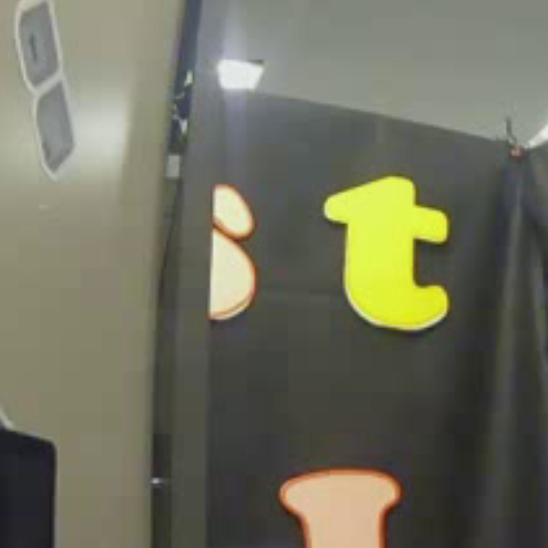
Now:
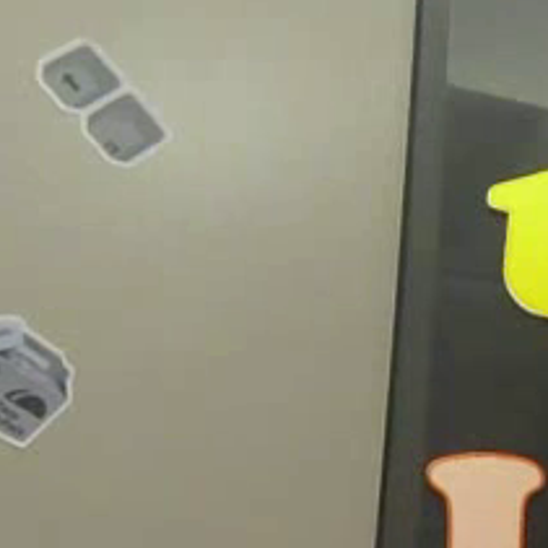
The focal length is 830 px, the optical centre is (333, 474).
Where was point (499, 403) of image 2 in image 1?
[348, 418]
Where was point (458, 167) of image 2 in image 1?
[290, 181]
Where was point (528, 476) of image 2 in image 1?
[382, 491]
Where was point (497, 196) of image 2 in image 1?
[335, 206]
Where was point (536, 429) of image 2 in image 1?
[386, 442]
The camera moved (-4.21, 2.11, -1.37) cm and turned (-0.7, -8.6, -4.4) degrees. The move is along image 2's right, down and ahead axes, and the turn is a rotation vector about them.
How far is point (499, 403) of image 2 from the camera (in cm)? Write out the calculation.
In image 1: (348, 418)
Lens distortion: too large to triangulate
Depth by eye ≈ 118.9 cm
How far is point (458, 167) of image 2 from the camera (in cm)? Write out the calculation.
In image 1: (290, 181)
Lens distortion: too large to triangulate
Depth by eye ≈ 121.7 cm
